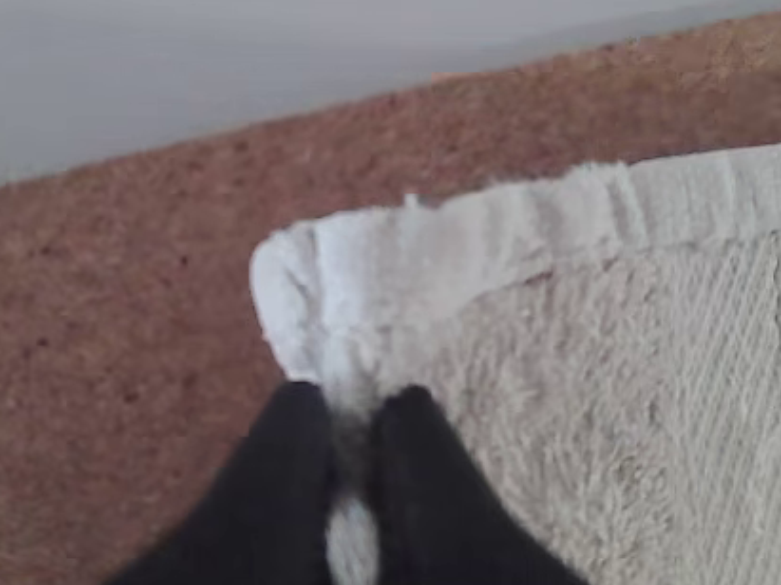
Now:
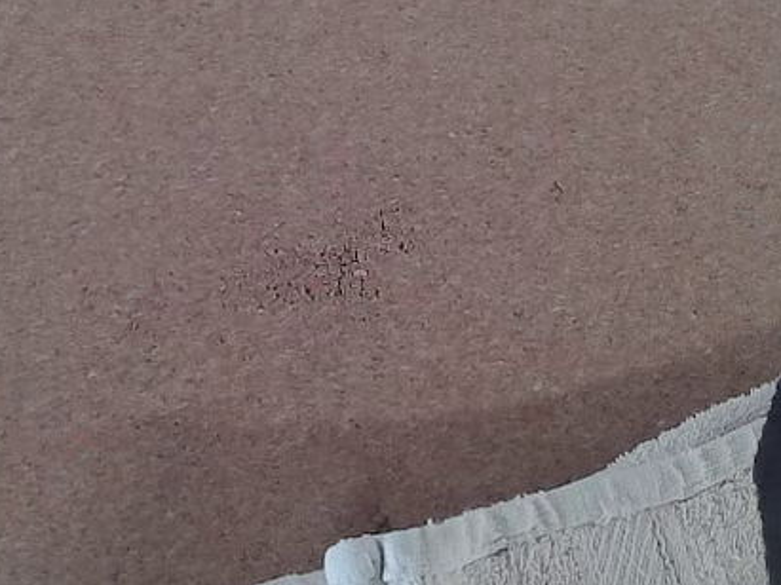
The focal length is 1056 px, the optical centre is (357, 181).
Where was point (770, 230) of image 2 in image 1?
out of view
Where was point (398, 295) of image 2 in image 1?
out of view
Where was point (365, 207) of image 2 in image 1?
out of view
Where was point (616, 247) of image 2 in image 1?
out of view
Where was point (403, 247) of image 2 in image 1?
out of view
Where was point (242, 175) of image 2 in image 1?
out of view
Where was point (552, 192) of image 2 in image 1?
out of view
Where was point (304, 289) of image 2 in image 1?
out of view
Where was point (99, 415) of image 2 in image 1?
out of view
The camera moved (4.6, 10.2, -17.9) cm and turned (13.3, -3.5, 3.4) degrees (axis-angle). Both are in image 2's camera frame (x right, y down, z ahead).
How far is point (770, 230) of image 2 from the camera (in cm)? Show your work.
Match in image 1: out of view, so can't triangulate
Estimated depth ≈ 26.7 cm
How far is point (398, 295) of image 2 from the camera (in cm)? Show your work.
Match in image 1: out of view, so can't triangulate
Estimated depth ≈ 25.4 cm
